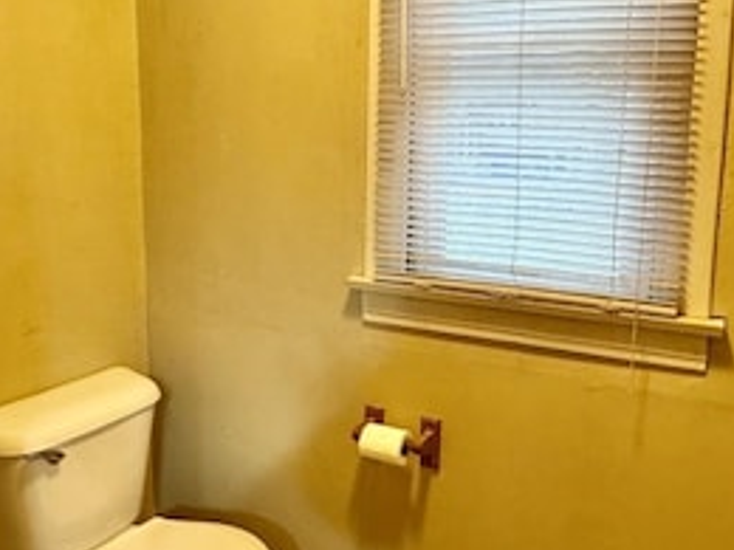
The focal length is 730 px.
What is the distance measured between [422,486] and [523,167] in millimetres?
780

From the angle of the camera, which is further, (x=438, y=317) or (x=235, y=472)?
(x=235, y=472)

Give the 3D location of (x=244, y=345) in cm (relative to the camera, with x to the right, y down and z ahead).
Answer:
(-30, 18, 192)

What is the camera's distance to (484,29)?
147 cm

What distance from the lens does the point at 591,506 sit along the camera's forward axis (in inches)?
60.5

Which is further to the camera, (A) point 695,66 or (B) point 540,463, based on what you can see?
(B) point 540,463

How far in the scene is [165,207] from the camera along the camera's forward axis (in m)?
1.97

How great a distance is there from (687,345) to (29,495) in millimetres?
1384

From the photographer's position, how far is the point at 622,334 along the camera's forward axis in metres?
1.45

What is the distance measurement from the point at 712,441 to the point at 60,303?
1.50 metres

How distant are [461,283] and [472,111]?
37 centimetres

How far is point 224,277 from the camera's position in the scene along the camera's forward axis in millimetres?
1917

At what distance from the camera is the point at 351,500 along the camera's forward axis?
183 centimetres

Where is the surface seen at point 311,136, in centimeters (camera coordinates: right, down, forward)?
(-12, -33, 172)

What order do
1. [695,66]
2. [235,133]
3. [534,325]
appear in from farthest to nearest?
1. [235,133]
2. [534,325]
3. [695,66]

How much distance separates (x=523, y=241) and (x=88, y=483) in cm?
111

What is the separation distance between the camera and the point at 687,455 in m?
1.42

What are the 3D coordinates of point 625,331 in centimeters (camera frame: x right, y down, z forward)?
(53, 11, 144)

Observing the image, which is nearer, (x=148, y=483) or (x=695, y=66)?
(x=695, y=66)

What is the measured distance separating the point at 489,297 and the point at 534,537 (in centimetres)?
54

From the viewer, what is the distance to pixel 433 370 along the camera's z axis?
65.7 inches

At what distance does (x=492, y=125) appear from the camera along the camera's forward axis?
1.50 m

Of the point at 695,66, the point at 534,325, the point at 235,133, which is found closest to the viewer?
the point at 695,66
